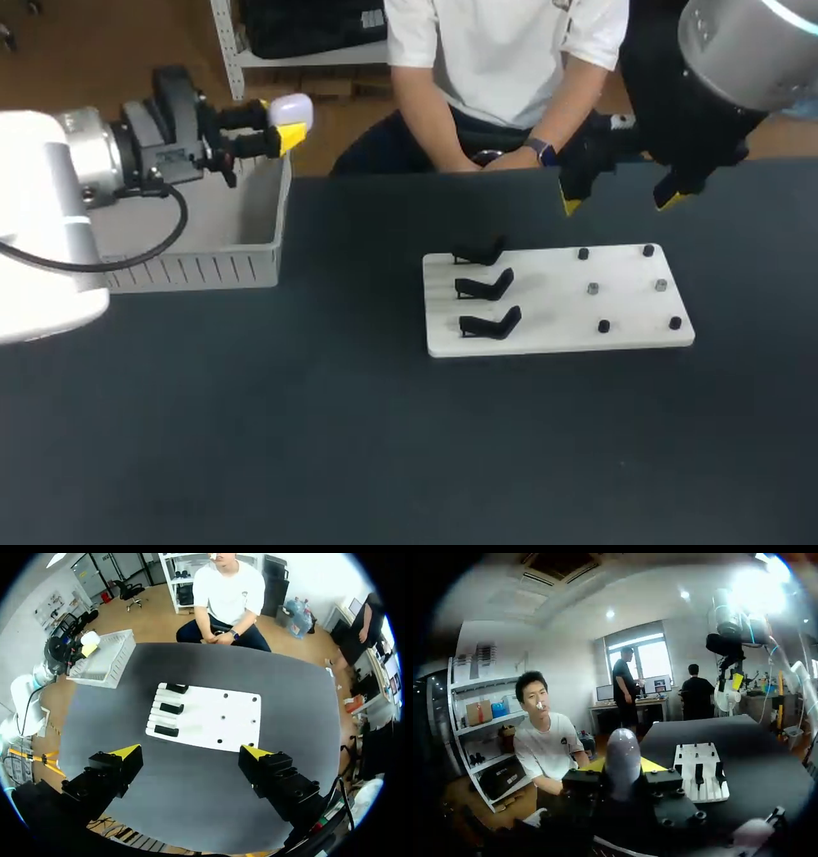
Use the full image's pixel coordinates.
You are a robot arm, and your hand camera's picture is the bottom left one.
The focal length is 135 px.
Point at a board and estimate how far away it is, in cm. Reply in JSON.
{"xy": [209, 721], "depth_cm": 33.6}
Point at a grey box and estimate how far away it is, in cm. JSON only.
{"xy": [104, 657], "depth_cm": 51.8}
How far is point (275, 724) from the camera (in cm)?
31.3
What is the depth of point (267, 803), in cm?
23.4
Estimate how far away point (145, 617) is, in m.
1.877
